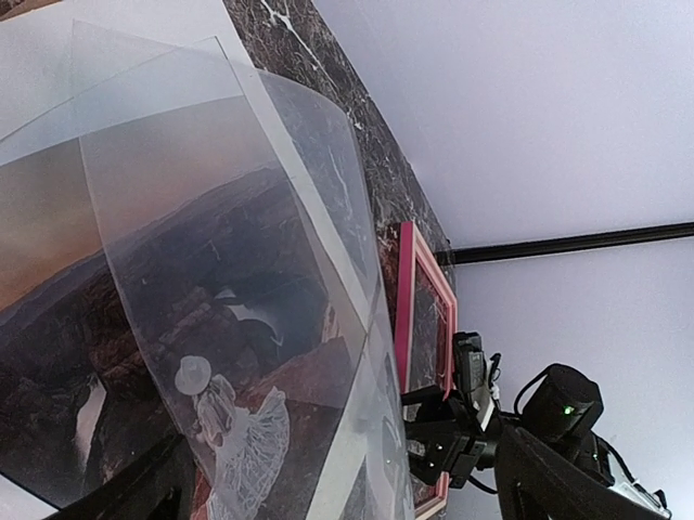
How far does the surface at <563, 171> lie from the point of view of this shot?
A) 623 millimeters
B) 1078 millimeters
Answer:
A
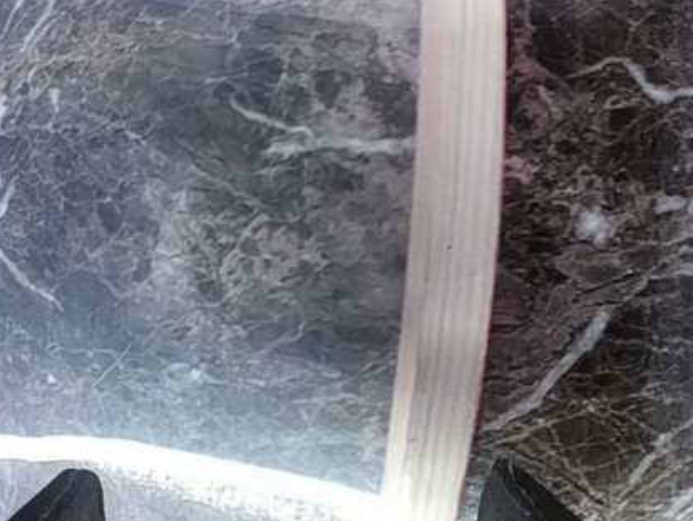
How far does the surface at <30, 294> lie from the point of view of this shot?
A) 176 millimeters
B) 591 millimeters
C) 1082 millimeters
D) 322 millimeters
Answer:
A
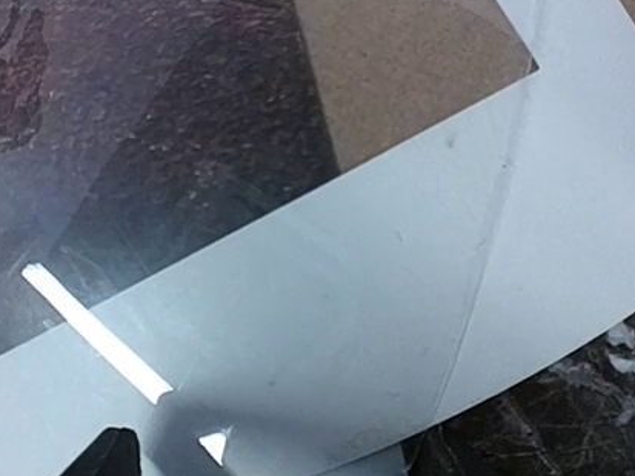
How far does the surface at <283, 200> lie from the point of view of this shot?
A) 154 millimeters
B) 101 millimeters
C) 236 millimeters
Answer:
B
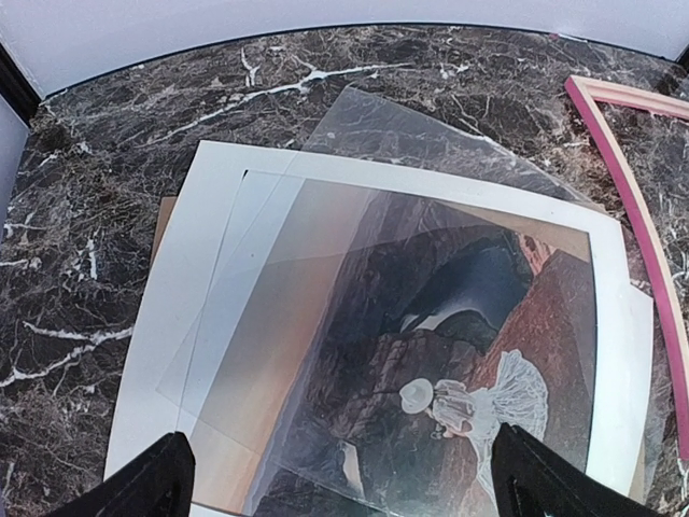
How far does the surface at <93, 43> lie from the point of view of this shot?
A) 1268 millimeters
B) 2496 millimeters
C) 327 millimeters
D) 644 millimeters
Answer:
C
